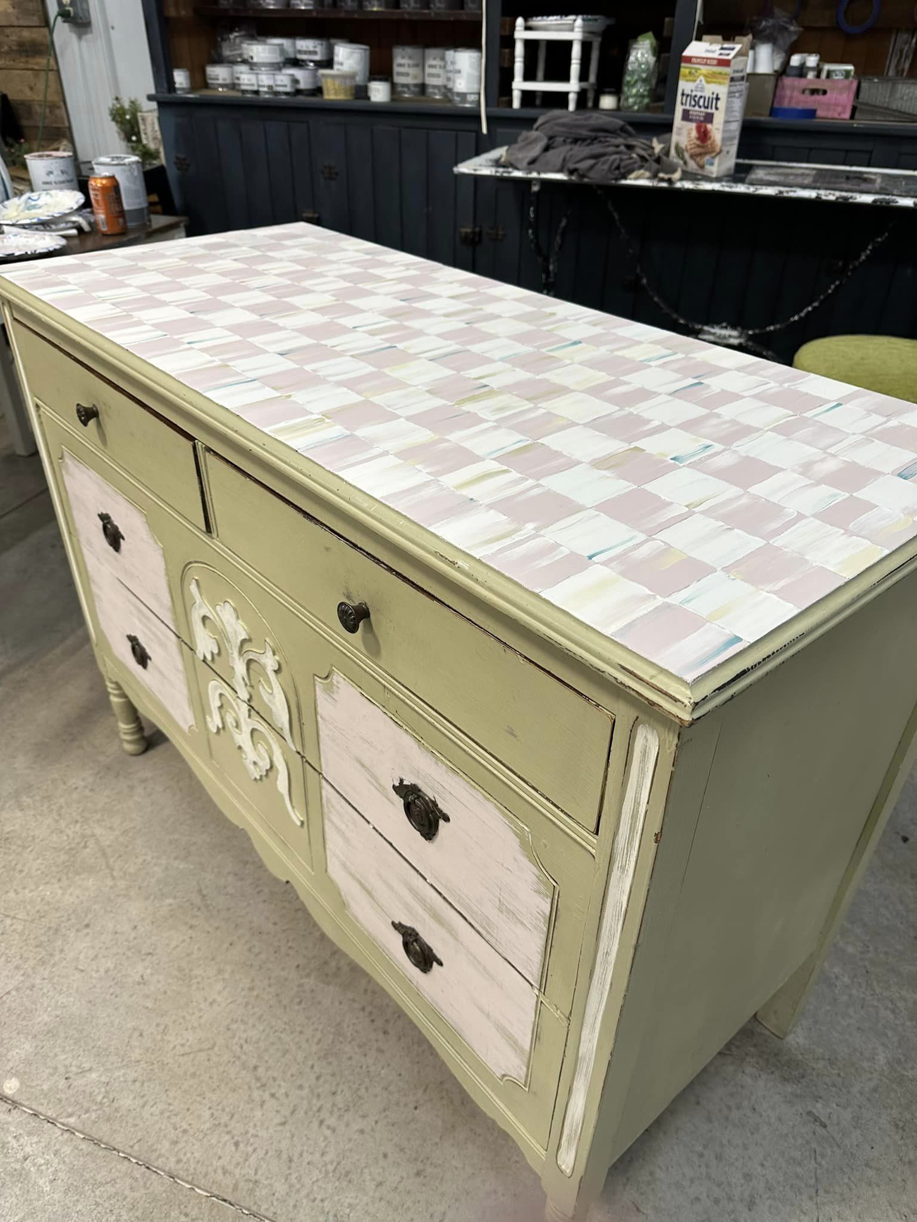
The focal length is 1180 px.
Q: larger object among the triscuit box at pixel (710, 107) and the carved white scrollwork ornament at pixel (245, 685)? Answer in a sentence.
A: The bigger one is the carved white scrollwork ornament.
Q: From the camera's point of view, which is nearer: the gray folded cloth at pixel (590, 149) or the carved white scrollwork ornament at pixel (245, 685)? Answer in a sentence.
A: The nearer one is the carved white scrollwork ornament.
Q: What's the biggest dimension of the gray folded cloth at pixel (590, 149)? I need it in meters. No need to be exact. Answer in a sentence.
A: It's 0.4 meters long.
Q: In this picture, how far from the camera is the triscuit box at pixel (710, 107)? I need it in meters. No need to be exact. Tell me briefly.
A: Close to 2.4 meters.
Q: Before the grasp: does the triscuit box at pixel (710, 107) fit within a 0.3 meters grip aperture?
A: Yes.
